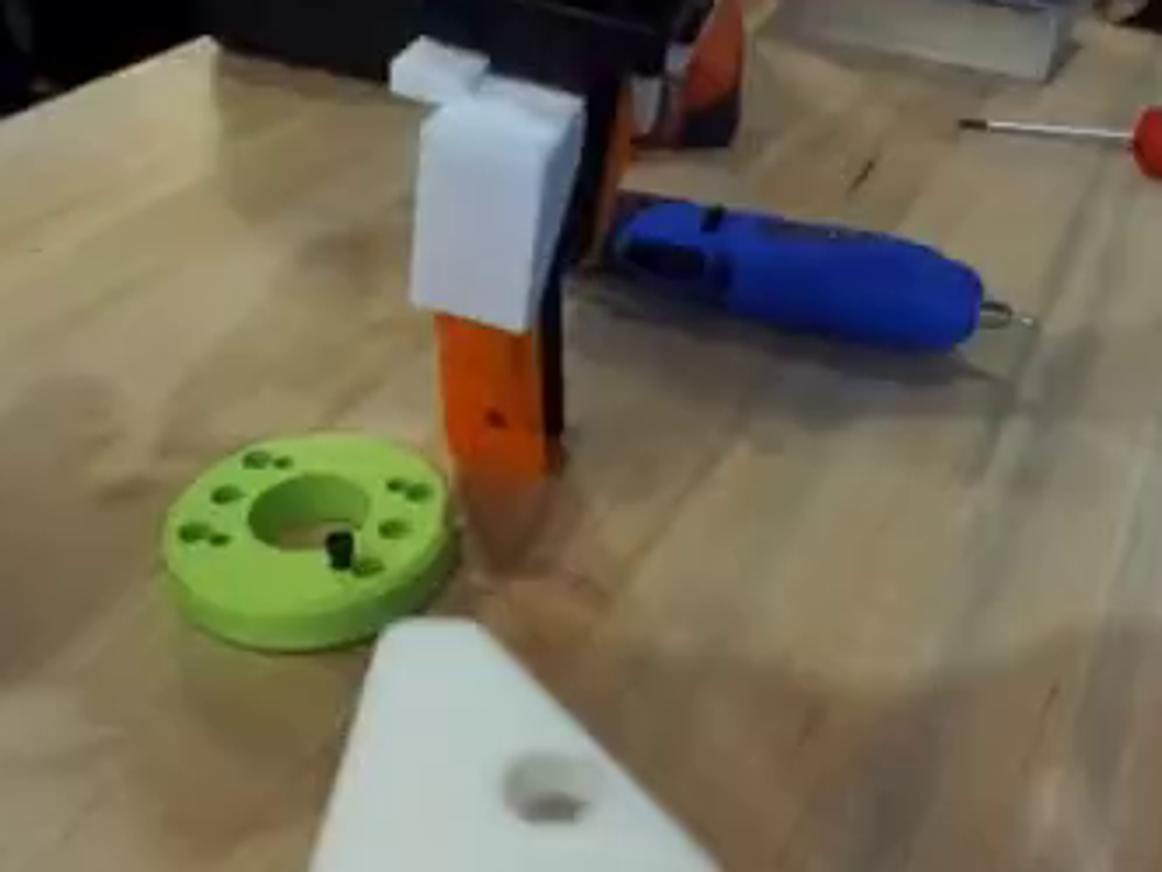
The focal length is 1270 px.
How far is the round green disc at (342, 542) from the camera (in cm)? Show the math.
Real span ≈ 8.7 cm
Opposite edges: (162, 542), (453, 542)
Apparent span = 453 − 162 = 291 px
Distance = focal length × real span ÷ apparent span = 1270 × 8.7 ÷ 291 = 38.0 cm
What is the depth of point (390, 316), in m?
0.54
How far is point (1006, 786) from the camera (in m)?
0.36
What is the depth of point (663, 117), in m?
0.65
